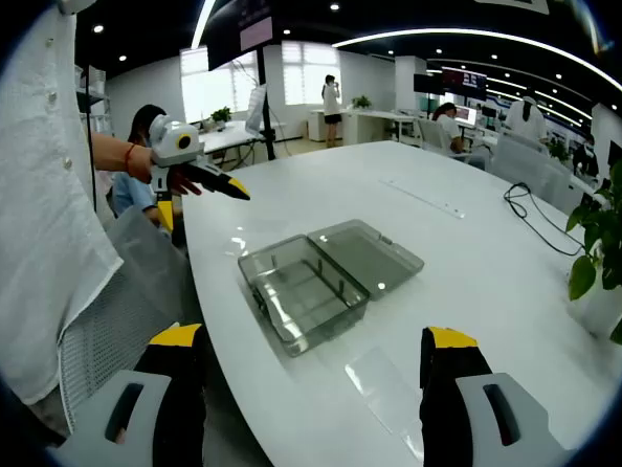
the spot at pixel (461, 363) depth ... 0.07 metres
the box at (324, 273) depth ... 0.33 metres
point-to-point distance the spot at pixel (330, 82)–the box at (324, 273) ... 4.33 metres
the spot at pixel (207, 248) depth value ... 0.41 metres
proximity winner the spot at pixel (306, 108) vs the spot at pixel (330, 82) ... the spot at pixel (330, 82)
